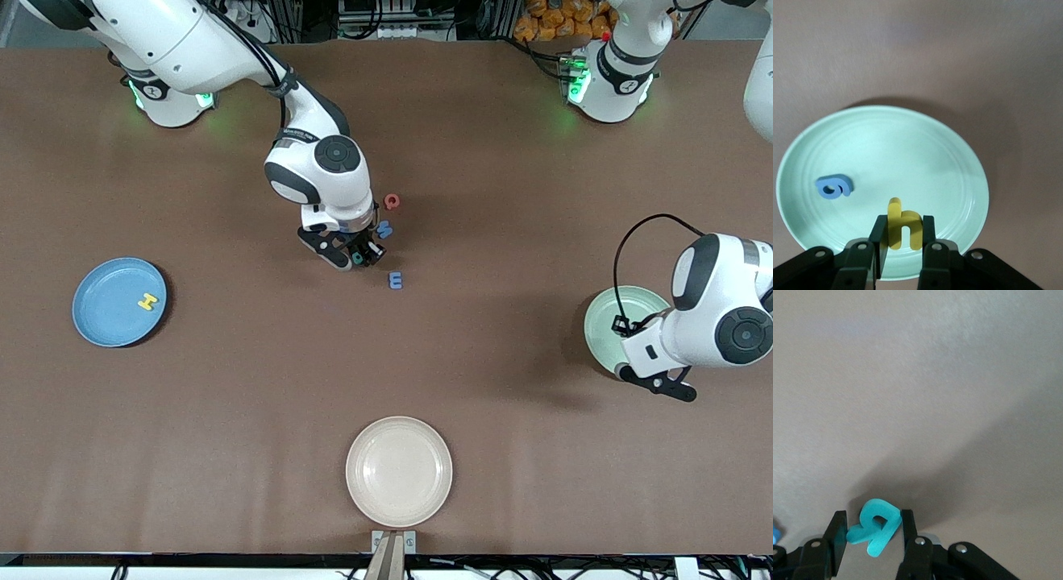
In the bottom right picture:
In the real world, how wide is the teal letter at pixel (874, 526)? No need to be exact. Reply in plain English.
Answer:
About 1 in, judging by the image.
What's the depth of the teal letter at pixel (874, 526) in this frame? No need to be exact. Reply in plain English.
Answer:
Somewhere near 6 in.
